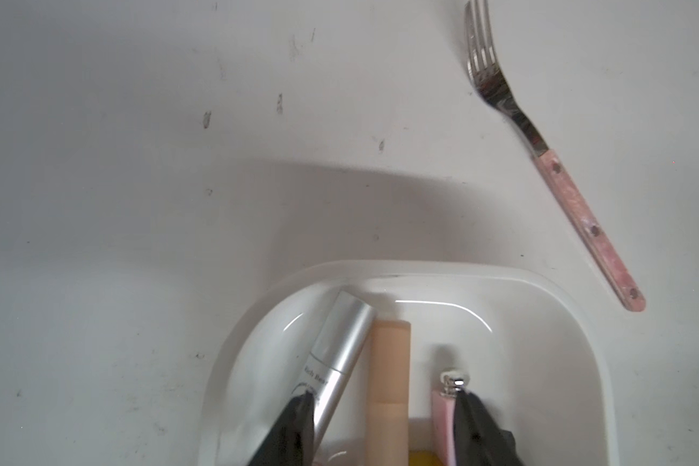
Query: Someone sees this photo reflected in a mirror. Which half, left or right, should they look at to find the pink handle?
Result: left
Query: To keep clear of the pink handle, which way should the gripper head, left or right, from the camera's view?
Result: left
